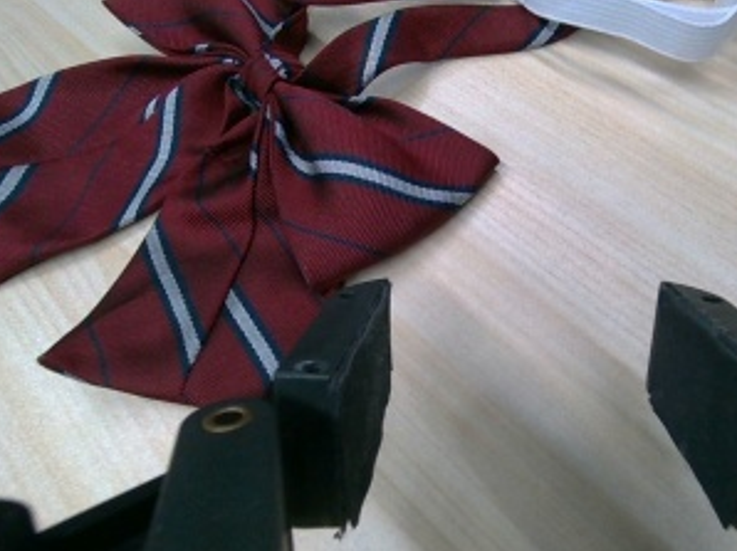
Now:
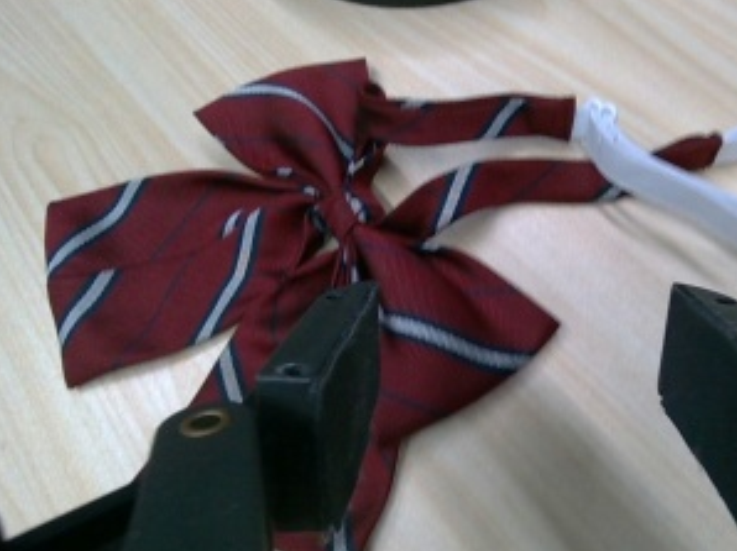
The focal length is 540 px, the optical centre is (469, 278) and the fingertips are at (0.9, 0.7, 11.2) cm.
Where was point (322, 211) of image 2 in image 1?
[243, 76]
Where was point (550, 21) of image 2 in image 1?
out of view
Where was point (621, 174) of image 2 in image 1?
[552, 0]
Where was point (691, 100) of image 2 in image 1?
out of view
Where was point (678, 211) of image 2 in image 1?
[612, 33]
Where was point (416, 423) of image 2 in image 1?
[358, 263]
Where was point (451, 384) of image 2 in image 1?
[390, 221]
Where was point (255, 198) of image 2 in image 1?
[174, 79]
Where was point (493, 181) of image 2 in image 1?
[418, 29]
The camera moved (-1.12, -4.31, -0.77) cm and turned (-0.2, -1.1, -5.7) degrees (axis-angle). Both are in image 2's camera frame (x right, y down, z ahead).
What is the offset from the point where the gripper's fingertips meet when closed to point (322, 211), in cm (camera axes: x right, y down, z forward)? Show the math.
Match in image 1: (243, 76)
Lens distortion: small
Corrected for the turn = (243, 76) rotated by (0.2, 1.1, 5.7) degrees = (276, 55)
Disparity in y = 55 - 211 = -156 px
Pixels from centre = 55 - 278 = -223 px
Depth = (focal length * move down - pixels from centre * move ahead) / disparity = (540 * (-4.31) - (-223) * (-0.77)) / (-156) = (-2327.4 - 171.71) / (-156) = -2499.11 / (-156) = 16.0 cm
Right of the camera = (x - centre x) * depth / focal length = (322 - 469) * 16.0 / 540 = -4.4 cm
Down from the camera = (y - centre y) * depth / focal length = (211 - 278) * 16.0 / 540 = -2.0 cm
From the fingertips = (right, down, depth) - fingertips = (-4.4, -2.0, 16.0) - (0.9, 0.7, 11.2) = (-5.3, -2.7, 4.8) cm
If I closed now, would that point be between the fingertips? no
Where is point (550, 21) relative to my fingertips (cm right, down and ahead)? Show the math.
Match in image 1: out of view, so can't triangulate
Depth by eye ≈ 19.5 cm
Right of the camera = (x - centre x) * depth / focal length = (550 - 469) * 19.5 / 540 = 2.9 cm
Down from the camera = (y - centre y) * depth / focal length = (21 - 278) * 19.5 / 540 = -9.3 cm
From the fingertips = (right, down, depth) - fingertips = (2.9, -9.3, 19.5) - (0.9, 0.7, 11.2) = (2.0, -10.0, 8.3) cm
If I closed now, would that point be between the fingertips? no
